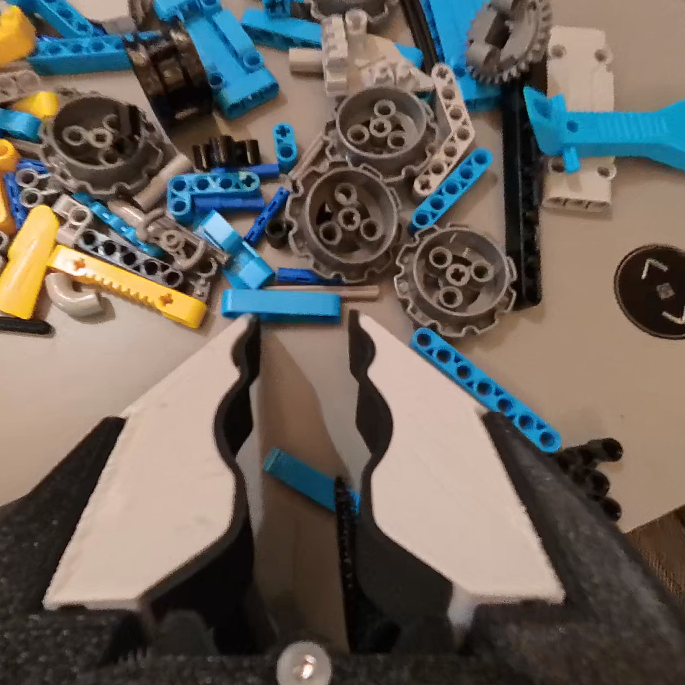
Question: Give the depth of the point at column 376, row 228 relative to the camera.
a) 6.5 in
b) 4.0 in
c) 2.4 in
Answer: a)

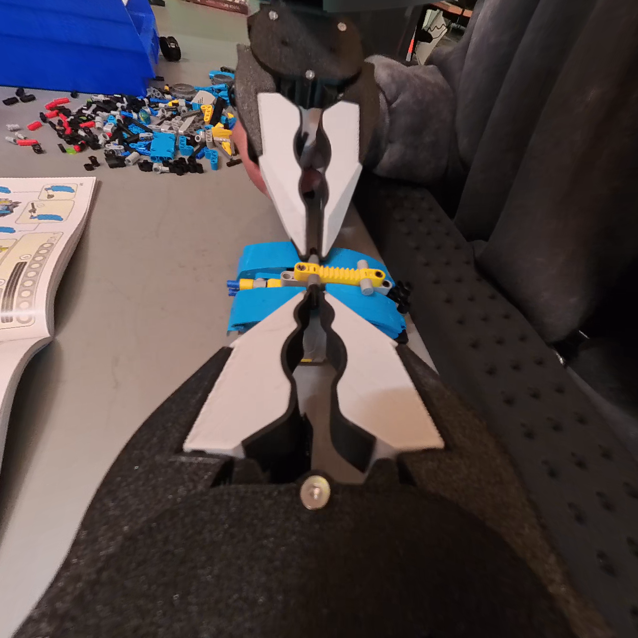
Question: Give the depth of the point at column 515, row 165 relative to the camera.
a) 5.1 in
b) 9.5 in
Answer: b)

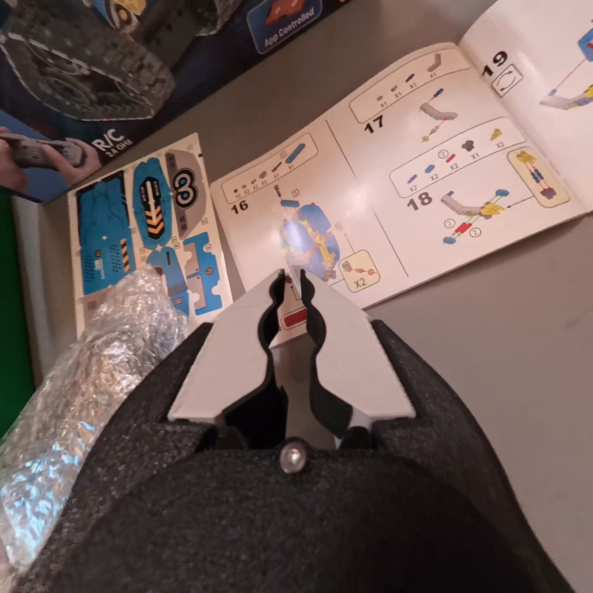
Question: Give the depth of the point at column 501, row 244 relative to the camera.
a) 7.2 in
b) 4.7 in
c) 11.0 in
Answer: b)

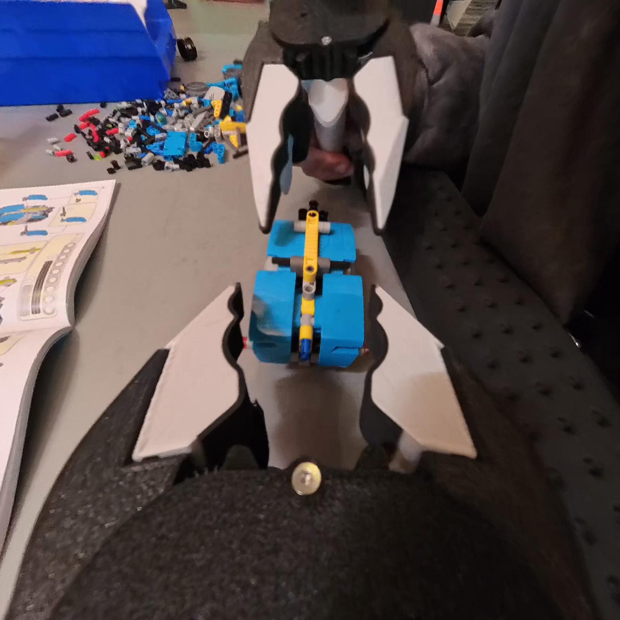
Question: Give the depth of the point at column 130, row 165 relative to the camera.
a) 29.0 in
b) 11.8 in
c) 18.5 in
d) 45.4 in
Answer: b)

